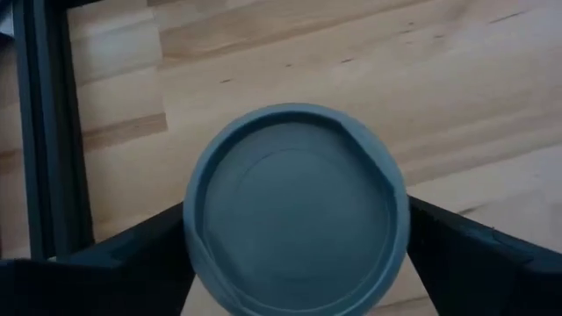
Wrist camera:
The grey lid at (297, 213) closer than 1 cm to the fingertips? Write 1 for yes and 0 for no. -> 0
